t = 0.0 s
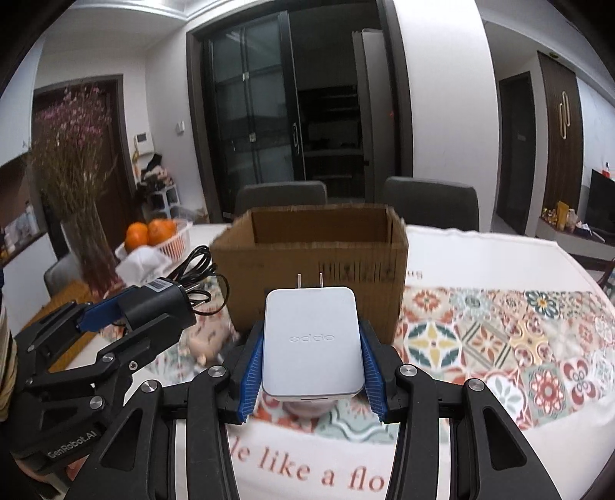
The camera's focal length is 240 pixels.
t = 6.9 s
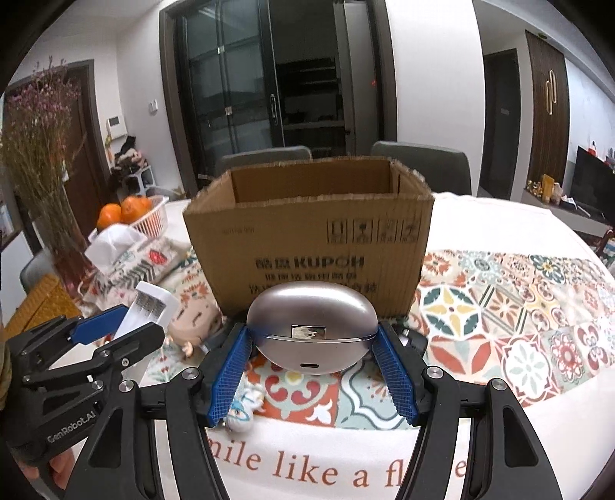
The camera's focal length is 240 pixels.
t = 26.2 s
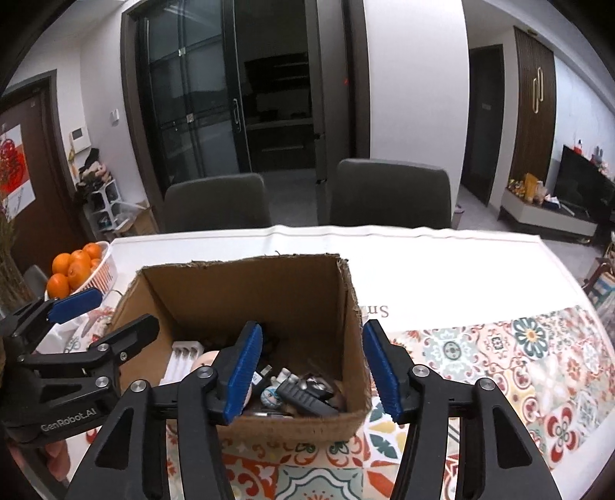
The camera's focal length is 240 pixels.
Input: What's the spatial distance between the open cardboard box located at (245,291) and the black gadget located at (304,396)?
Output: 5.0 inches
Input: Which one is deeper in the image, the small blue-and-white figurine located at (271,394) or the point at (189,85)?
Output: the point at (189,85)
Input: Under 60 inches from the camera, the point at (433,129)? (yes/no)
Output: yes
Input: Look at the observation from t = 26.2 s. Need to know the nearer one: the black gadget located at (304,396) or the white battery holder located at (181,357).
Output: the black gadget
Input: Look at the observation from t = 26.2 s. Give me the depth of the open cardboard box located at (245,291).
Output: 9.8 inches
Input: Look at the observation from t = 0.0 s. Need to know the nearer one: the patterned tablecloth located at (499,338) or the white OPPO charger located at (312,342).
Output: the white OPPO charger
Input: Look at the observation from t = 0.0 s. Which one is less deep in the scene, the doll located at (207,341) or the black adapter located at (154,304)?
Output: the black adapter
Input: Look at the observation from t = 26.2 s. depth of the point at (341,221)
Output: 28.7 inches
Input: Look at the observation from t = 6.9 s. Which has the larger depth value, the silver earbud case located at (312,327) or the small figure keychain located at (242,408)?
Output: the small figure keychain
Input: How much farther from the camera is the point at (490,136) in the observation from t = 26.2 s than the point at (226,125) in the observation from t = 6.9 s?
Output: 20.8 inches
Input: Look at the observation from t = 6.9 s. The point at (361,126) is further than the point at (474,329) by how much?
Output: 45.9 inches
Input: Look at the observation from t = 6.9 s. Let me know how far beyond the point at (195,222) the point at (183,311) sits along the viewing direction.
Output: 2.2 inches
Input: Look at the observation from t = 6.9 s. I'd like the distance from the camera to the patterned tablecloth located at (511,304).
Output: 9.7 inches
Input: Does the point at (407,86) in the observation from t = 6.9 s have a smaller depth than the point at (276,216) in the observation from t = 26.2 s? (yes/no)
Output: yes
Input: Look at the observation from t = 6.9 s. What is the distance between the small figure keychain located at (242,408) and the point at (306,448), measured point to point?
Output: 2.6 inches
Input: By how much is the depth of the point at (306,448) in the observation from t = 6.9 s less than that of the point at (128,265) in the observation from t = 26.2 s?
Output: 13.9 inches
